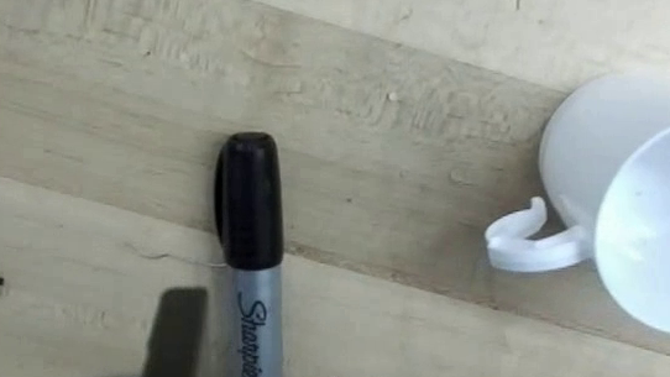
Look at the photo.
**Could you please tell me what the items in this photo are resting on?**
They are resting on a light wooden surface.

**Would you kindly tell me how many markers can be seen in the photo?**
One marker

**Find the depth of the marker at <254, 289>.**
About 0.345 metres.

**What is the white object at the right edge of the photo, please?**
A cup with a broken handle

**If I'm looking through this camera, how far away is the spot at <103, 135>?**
About 0.345 metres.

